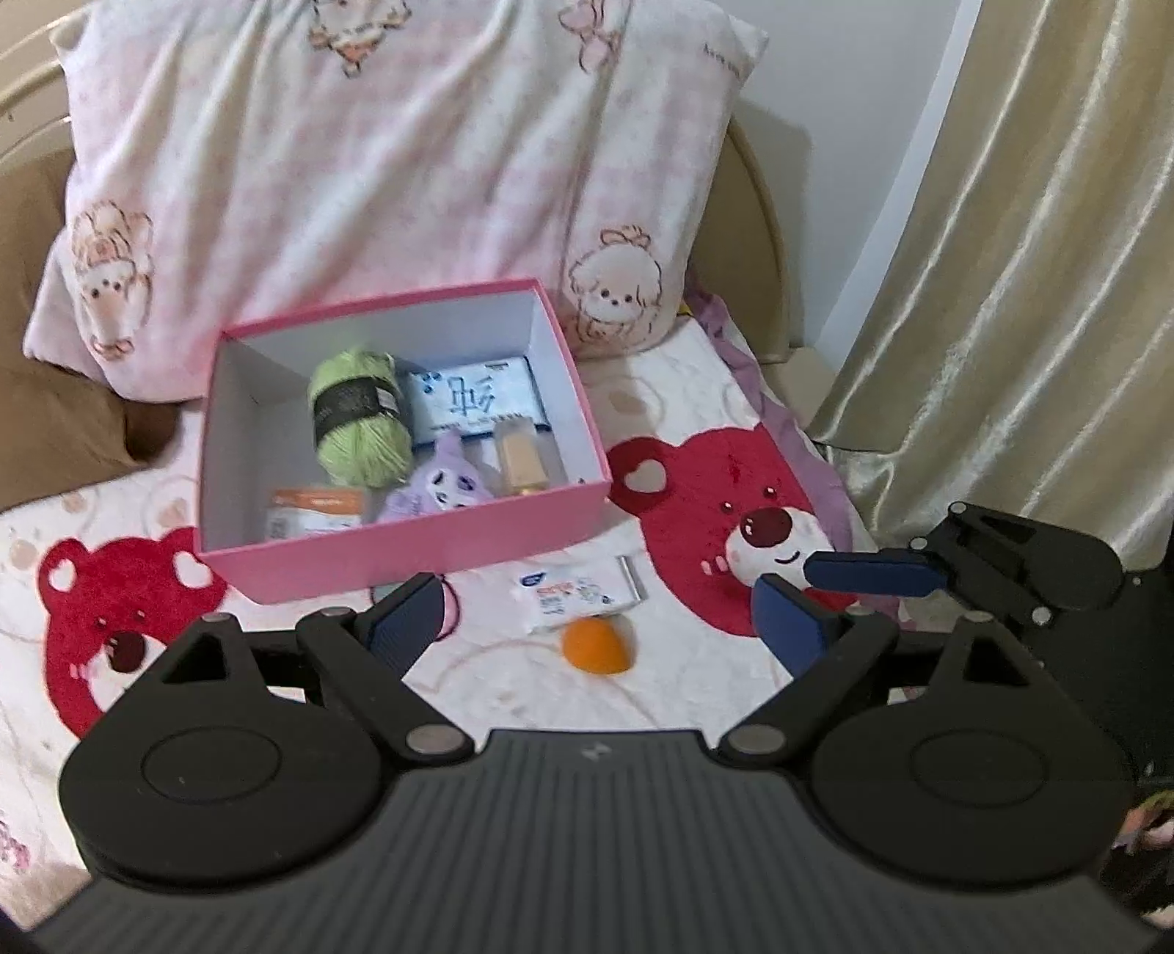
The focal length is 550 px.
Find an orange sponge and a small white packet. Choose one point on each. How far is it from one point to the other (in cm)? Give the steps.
Orange sponge: pixel (596, 646), depth ≈ 36.4 cm
Small white packet: pixel (577, 593), depth ≈ 39.4 cm
Offset in the image plane ≈ 3.5 cm
Depth offset = 39.4 − 36.4 = 3.0 cm
Total distance = √(offset in the image plane² + depth offset²) = √(3.5² + 3.0²) = 4.6 cm
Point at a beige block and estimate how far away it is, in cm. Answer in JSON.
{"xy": [521, 458], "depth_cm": 43.2}
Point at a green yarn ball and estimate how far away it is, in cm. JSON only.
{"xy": [358, 414], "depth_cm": 38.5}
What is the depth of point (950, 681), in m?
0.064
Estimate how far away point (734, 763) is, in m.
0.056
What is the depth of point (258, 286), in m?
0.376
